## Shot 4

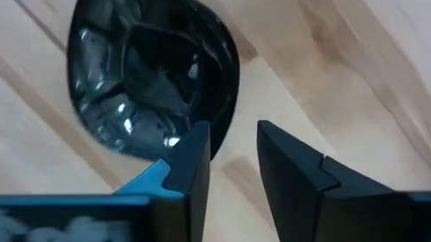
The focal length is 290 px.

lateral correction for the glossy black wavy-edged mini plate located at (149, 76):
Left by 5 centimetres.
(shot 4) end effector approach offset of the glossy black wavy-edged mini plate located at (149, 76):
5 centimetres.
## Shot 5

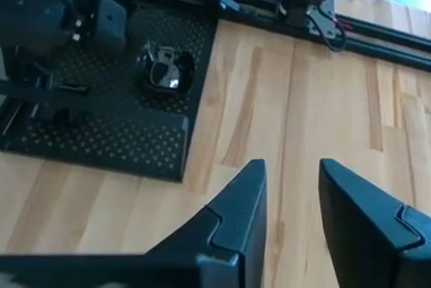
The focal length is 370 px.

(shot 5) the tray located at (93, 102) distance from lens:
36 centimetres.
